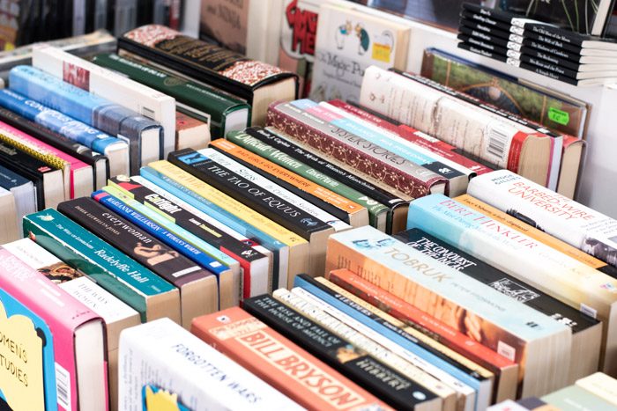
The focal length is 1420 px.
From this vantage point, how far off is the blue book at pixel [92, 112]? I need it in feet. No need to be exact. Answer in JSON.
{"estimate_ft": 5}
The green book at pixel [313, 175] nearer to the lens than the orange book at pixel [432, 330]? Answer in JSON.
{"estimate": false}
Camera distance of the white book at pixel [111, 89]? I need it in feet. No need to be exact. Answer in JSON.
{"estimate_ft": 5}
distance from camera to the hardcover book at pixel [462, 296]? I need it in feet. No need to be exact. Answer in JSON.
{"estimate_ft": 4}
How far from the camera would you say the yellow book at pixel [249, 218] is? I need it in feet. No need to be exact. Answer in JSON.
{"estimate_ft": 4}
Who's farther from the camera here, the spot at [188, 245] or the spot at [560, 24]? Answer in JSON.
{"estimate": "spot at [560, 24]"}
